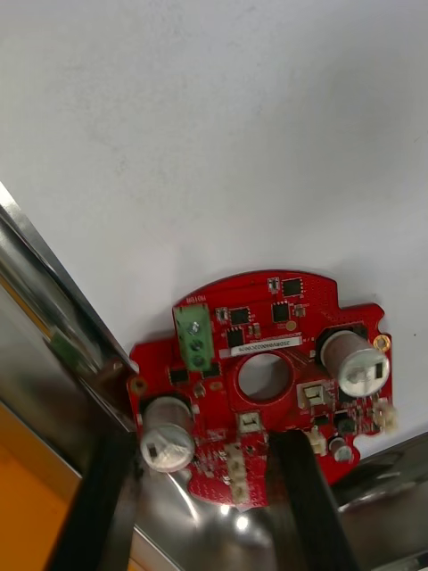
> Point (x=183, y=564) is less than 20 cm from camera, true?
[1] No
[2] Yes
2
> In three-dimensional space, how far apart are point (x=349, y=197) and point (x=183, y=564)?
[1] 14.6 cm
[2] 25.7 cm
1
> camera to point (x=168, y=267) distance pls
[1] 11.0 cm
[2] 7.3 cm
1
